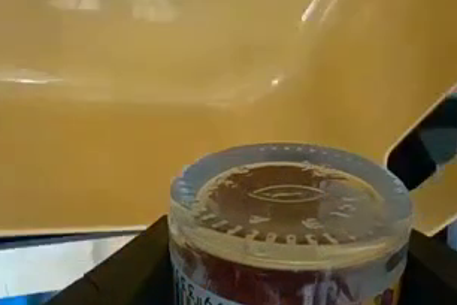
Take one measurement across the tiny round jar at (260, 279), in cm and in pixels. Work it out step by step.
Actual size ≈ 3.5 cm
Endpoints: (173, 279), (400, 279)
Apparent size = 400 - 173 = 227 px
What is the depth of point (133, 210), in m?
0.170
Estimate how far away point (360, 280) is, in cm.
6.9
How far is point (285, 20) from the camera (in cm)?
17.2
